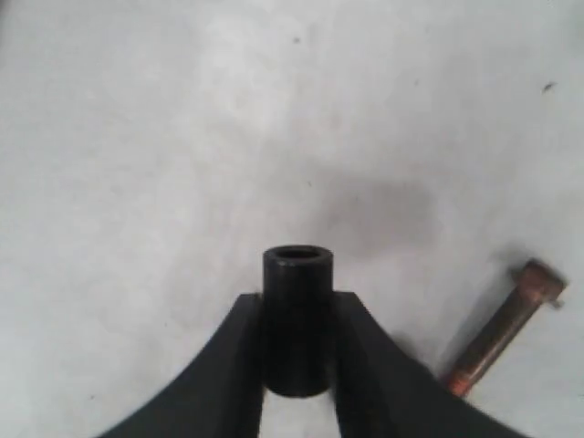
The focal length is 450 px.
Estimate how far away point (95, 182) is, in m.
0.202
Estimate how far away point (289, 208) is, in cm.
20.6
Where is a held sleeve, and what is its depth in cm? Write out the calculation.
Pixel: (299, 319)
Opposite edges: (297, 245), (297, 397)
Size in the image = 397 - 245 = 152 px
Real size ≈ 3.8 cm
Distance = focal length * real size / size in the image = 450 * 3.8 / 152 = 11.2 cm
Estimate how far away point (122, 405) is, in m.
0.193
